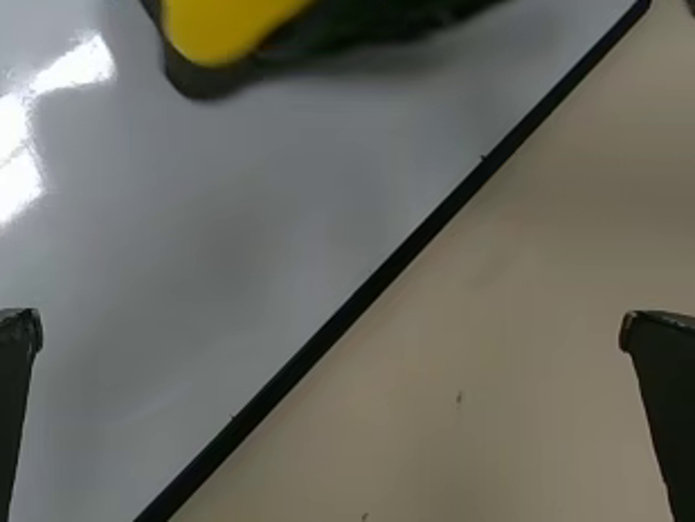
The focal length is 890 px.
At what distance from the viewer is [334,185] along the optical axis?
19.8 cm

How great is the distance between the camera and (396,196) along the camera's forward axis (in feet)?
0.68

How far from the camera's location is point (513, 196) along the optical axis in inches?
8.80

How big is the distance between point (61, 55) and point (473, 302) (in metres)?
0.11

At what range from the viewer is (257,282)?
0.18 meters

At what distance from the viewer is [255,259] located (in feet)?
0.60

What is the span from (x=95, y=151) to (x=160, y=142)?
0.046ft

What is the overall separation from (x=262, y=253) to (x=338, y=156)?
1.19 inches

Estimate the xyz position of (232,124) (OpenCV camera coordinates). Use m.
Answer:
(-0.024, -0.029, 0.186)

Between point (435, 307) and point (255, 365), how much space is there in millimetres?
47

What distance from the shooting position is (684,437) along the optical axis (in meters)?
0.10

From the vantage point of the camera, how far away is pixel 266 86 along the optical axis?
0.19 m

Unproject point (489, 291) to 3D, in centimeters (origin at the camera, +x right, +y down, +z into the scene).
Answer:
(3.3, 0.7, 21.2)

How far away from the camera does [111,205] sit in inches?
6.60

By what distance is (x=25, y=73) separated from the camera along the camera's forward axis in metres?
0.16

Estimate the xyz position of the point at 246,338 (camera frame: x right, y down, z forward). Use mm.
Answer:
(-21, 16, 180)
